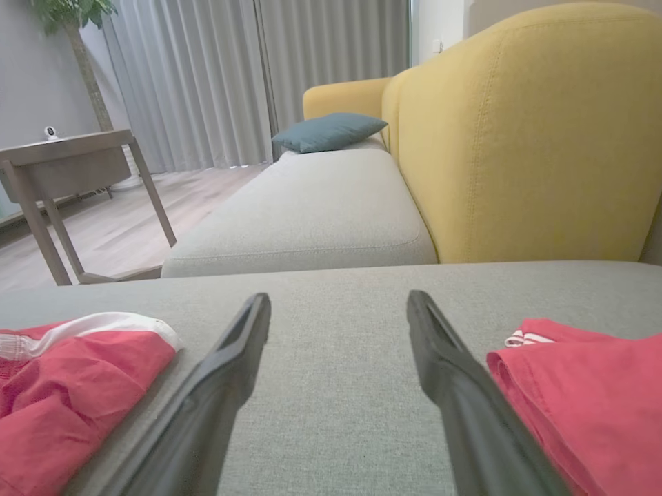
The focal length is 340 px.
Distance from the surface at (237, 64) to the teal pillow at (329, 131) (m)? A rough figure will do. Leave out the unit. 2.4
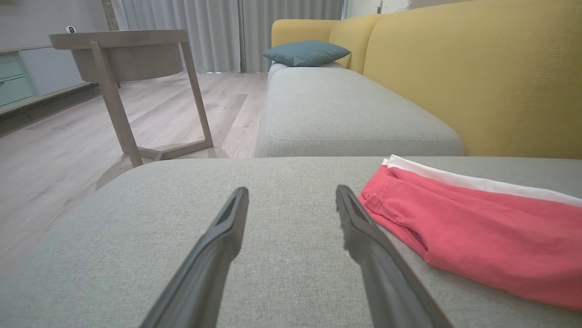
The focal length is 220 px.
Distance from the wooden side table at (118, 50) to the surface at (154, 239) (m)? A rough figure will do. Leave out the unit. 0.8
